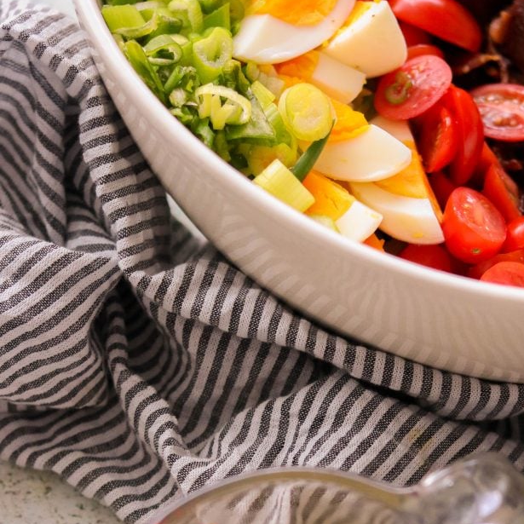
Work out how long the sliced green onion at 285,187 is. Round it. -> 2 centimetres.
